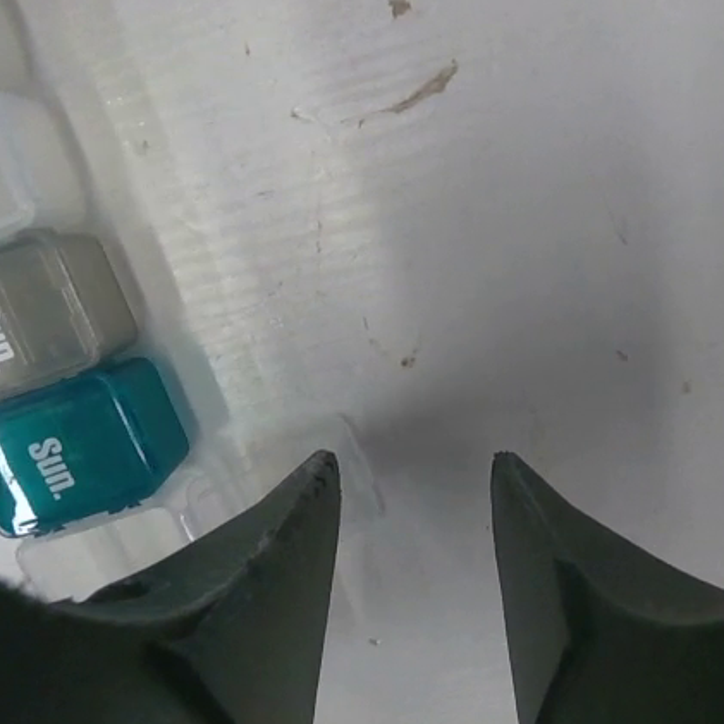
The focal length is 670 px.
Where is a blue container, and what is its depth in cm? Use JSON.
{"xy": [78, 449], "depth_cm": 13.3}
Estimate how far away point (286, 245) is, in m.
0.145
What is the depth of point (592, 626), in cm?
6.6
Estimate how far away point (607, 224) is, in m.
0.141
